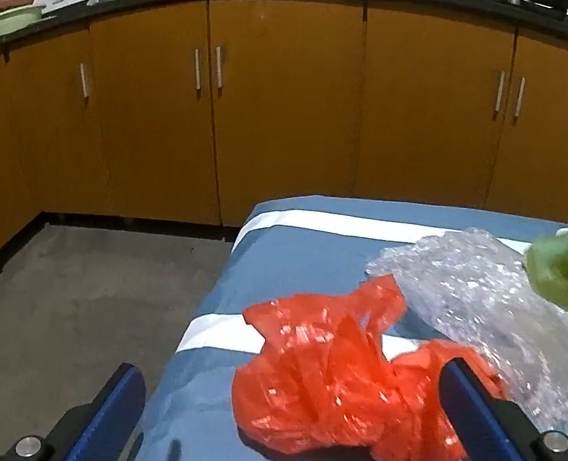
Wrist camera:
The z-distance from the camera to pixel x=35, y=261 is 1.141 m.
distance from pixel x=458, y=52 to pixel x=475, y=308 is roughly 0.836 m
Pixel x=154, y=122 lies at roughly 1.007 m from the camera.
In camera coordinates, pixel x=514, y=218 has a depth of 0.329 m.
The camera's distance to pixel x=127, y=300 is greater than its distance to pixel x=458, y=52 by 0.220 m.
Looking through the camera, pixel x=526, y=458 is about 0.057 m away.
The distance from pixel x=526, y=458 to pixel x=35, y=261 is 1.436 m.
